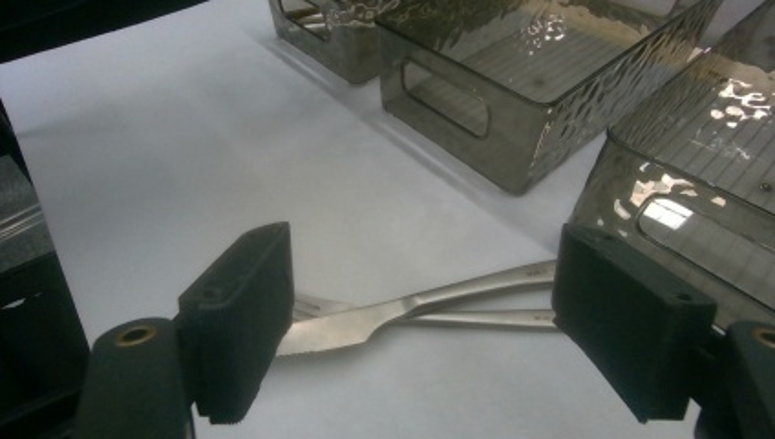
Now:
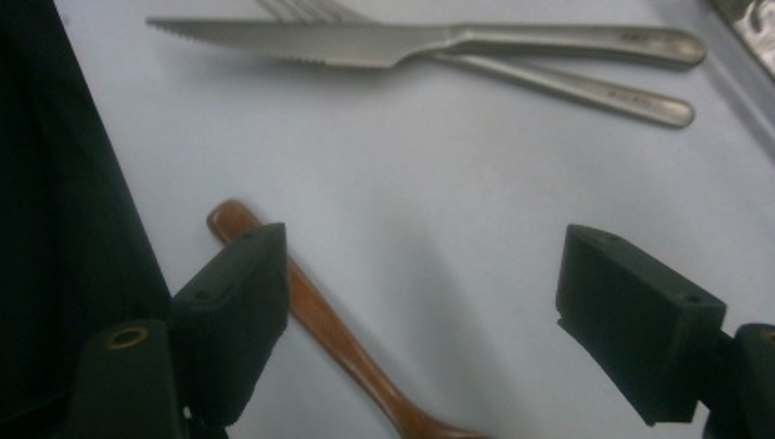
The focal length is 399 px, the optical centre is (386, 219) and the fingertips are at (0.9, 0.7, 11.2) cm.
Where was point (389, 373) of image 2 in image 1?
out of view
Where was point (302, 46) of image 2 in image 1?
[293, 341]
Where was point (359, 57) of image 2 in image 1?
[340, 341]
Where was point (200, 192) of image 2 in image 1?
out of view
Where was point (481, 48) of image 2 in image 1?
[431, 308]
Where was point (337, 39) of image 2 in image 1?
[320, 329]
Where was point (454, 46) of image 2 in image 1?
[410, 312]
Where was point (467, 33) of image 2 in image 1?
[417, 300]
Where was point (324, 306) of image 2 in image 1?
out of view
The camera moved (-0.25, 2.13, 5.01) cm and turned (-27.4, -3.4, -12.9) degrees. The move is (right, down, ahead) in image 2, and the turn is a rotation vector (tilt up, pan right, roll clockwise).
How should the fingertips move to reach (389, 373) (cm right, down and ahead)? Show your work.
Match in image 1: out of view, so can't triangulate
Depth by eye ≈ 14.9 cm
Right of the camera = (x − centre x) × depth / focal length = (389 − 386) × 14.9 / 399 = 0.1 cm
Down from the camera = (y − centre y) × depth / focal length = (373 − 219) × 14.9 / 399 = 5.8 cm
From the fingertips = (right, down, depth) − fingertips = (0.1, 5.8, 14.9) − (0.9, 0.7, 11.2) = (-0.8, 5.1, 3.7) cm
Is that point where the fingertips would close? no
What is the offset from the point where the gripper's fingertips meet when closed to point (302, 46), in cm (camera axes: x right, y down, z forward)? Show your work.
Match in image 1: (293, 341)
Lens distortion: small
Without the rotation = (293, 341) rotated by (27.4, 3.4, 12.9) degrees = (317, 126)
Shift in y = 126 − 46 = 80 px
Pixels from centre = 126 − 219 = -93 px
Depth = (focal length × move down − pixels from centre × move ahead) / shift = (399 × 2.13 − (-93) × 5.01) / 80 = (849.87 − (-465.93)) / 80 = 1315.8 / 80 = 16.4 cm
Right of the camera = (x − centre x) × depth / focal length = (302 − 386) × 16.4 / 399 = -3.5 cm
Down from the camera = (y − centre y) × depth / focal length = (46 − 219) × 16.4 / 399 = -7.1 cm
From the fingertips = (right, down, depth) − fingertips = (-3.5, -7.1, 16.4) − (0.9, 0.7, 11.2) = (-4.4, -7.8, 5.2) cm
Is that point where the fingertips would close? no
